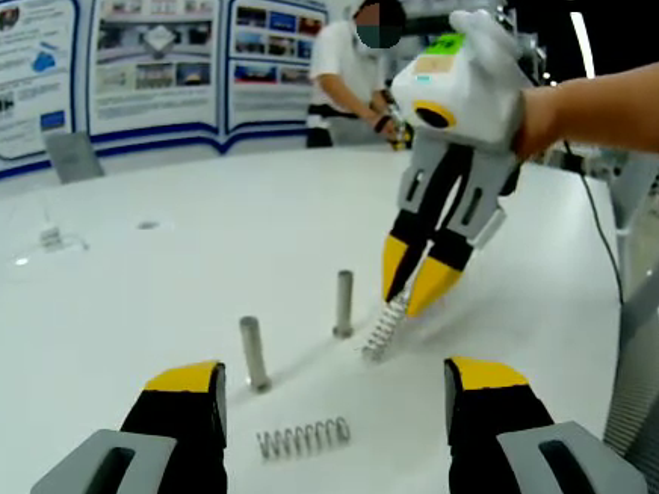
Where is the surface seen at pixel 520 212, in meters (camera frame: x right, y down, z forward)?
(0.411, -0.066, 0.599)

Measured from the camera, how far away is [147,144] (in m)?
1.81

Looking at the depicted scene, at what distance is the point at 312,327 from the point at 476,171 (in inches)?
7.21

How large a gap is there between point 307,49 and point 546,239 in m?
2.55

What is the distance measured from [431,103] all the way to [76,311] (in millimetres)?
361

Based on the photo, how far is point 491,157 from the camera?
0.610ft

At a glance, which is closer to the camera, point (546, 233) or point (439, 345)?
point (439, 345)

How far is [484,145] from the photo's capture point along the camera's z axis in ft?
0.59

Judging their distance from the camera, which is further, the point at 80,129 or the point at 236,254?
the point at 80,129

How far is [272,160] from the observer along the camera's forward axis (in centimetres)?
103.6

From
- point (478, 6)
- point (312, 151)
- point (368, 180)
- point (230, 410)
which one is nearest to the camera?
point (230, 410)

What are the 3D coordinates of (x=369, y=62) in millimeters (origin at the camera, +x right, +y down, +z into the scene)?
(196, -884, 1355)

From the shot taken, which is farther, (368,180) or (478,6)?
(478,6)

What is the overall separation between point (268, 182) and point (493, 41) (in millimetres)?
670

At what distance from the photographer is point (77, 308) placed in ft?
0.83

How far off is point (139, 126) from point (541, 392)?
2.26 m

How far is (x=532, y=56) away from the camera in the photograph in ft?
7.73

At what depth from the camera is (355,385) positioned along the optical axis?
213mm

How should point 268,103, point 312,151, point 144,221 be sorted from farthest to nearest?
point 268,103, point 312,151, point 144,221

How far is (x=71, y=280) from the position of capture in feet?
0.97

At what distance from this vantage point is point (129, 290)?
297mm

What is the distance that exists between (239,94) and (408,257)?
7.595 ft

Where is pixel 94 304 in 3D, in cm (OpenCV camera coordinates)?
(-24.3, 6.7, 26.5)
